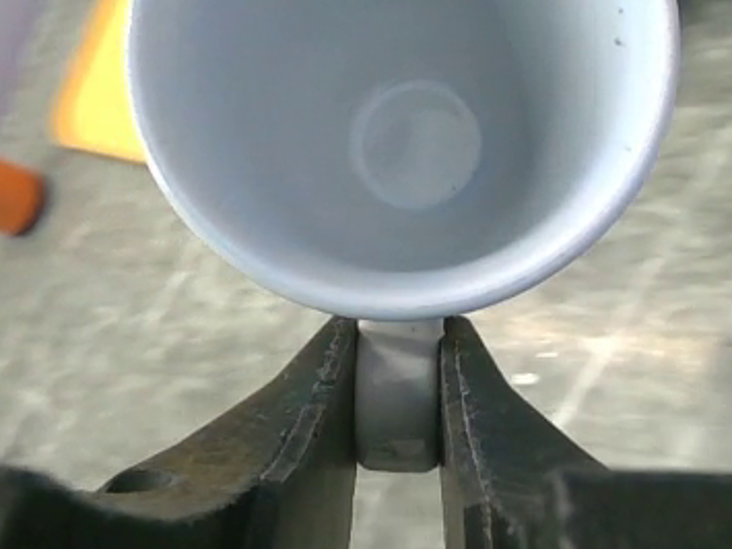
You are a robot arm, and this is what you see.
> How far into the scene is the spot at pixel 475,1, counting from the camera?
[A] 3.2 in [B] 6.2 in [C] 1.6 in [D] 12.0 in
[B]
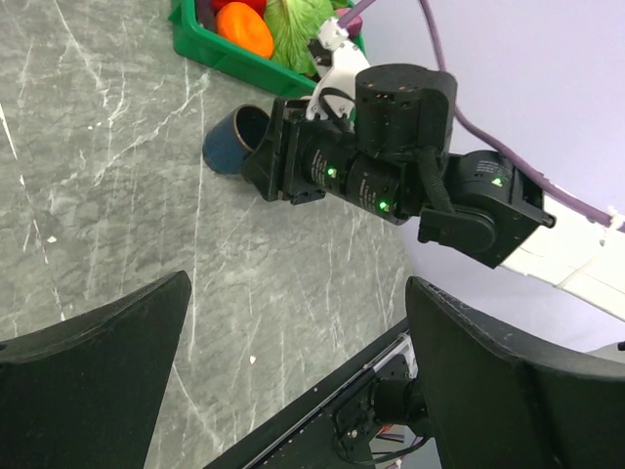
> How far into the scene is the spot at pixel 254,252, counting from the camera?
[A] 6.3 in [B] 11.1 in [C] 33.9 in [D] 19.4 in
[D]
